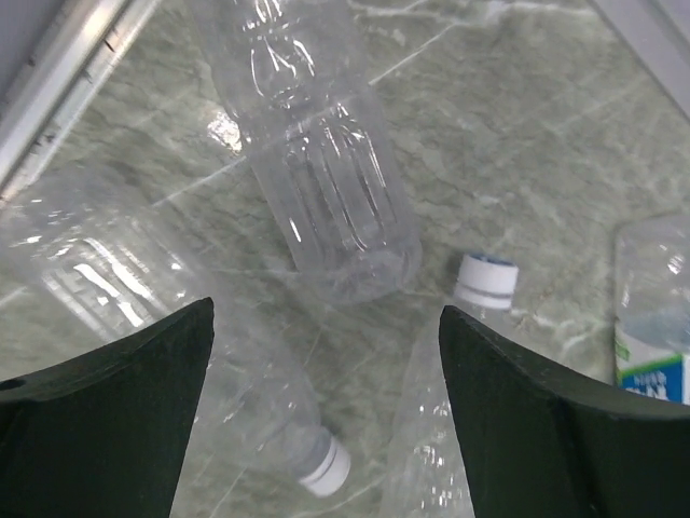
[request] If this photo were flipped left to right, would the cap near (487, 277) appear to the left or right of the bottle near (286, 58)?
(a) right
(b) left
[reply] b
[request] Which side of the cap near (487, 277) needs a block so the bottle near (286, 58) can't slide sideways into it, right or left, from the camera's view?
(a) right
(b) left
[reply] b
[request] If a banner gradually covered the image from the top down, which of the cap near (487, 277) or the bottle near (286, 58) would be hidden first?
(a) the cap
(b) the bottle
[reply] b
